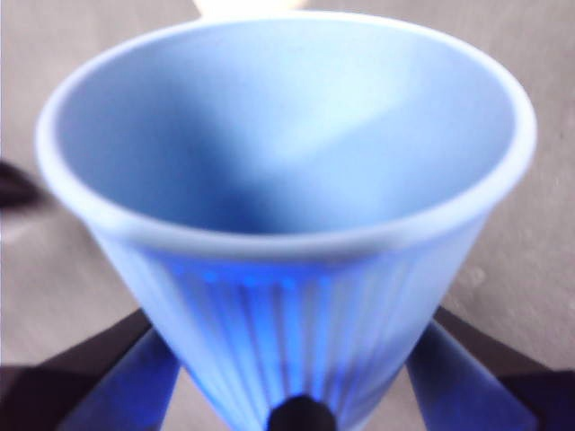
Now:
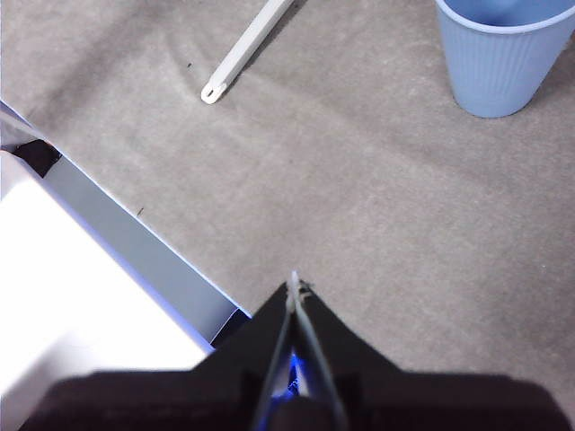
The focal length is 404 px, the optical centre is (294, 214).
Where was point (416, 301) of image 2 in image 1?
out of view
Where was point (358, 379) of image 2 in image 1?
on the gripper
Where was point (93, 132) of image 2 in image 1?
out of view
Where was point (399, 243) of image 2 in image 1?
out of view
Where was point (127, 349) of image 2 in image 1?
out of view
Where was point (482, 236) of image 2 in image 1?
out of view
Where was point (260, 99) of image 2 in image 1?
hidden
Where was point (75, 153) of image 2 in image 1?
out of view
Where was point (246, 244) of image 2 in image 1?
out of view
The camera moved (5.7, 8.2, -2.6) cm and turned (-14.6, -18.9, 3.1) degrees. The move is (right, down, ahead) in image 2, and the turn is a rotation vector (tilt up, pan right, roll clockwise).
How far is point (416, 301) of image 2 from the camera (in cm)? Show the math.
Same point in image 1: out of view, so can't triangulate
Depth by eye ~ 27.6 cm
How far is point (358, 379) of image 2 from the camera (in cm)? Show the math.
Same point in image 1: it moves with the camera, so can't triangulate
Depth by eye ~ 6.2 cm
